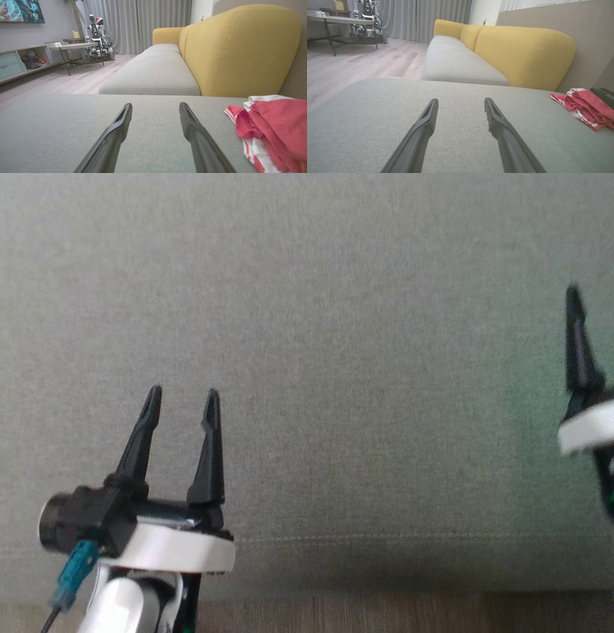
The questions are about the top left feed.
Of the table @ (x=72, y=46) and the spot at (x=165, y=40), which one is farther from the camera?
Answer:
the spot at (x=165, y=40)
The spot at (x=127, y=45) is less than 6.2 m from camera, true? (Y/N)
Answer:
Y
Is the spot at (x=207, y=14) or is the spot at (x=279, y=152) the farther one from the camera?
Answer:
the spot at (x=207, y=14)
In this image, is the garment @ (x=271, y=132) over 0.3 m away from the camera? (Y/N)
Answer:
N
Estimate the distance between the camera and the spot at (x=183, y=21). A rough figure will do.
Answer:
about 3.3 m
At what distance from the camera does the spot at (x=161, y=105) appear? A rough figure will do.
Answer:
about 0.4 m
What's the z-distance of the spot at (x=39, y=135) from the camera? A rough figure will do.
Answer:
about 0.3 m
